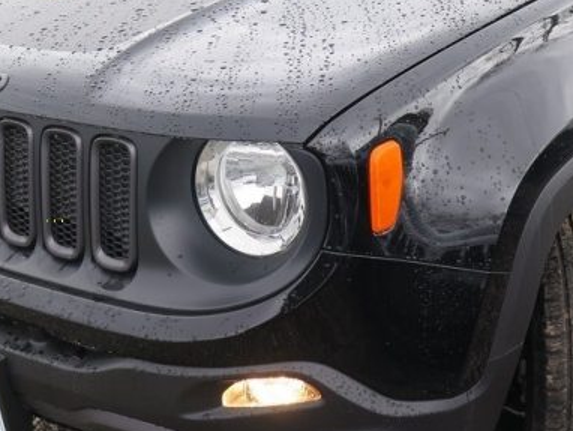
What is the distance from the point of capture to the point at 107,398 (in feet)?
5.79

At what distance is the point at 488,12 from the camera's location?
1.88 metres

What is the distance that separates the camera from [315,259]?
5.28ft

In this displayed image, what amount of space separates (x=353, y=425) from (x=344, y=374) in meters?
0.09

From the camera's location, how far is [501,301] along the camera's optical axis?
166 centimetres

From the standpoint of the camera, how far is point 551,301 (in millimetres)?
1872

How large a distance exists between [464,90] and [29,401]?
3.32 feet

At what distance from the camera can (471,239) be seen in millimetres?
1624

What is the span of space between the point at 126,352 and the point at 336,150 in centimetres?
52

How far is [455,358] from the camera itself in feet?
5.44

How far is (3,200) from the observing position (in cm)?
188

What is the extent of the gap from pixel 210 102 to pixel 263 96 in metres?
0.09

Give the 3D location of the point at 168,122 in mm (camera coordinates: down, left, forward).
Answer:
(-160, 201, 1661)

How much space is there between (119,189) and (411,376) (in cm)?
61

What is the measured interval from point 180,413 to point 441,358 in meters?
0.46

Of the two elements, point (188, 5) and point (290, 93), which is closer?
point (290, 93)

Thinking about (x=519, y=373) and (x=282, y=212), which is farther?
(x=519, y=373)

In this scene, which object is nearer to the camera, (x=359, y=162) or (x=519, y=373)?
(x=359, y=162)

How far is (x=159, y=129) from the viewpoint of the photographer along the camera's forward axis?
166cm

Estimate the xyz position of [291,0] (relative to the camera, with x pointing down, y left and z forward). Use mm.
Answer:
(-461, -11, 2051)

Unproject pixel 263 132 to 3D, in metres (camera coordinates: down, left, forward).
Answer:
(-0.14, 0.04, 1.61)
